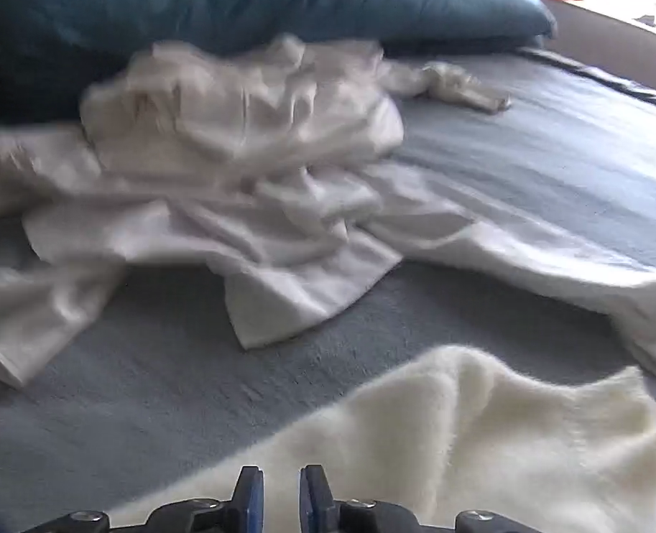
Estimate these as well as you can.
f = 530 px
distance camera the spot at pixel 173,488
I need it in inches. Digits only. 8.0
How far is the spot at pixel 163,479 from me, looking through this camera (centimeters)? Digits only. 20.9
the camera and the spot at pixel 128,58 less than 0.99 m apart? Yes.
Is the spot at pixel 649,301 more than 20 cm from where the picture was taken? Yes.
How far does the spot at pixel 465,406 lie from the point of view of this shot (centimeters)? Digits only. 23.5
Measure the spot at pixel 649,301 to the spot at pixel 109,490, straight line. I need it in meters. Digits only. 0.333
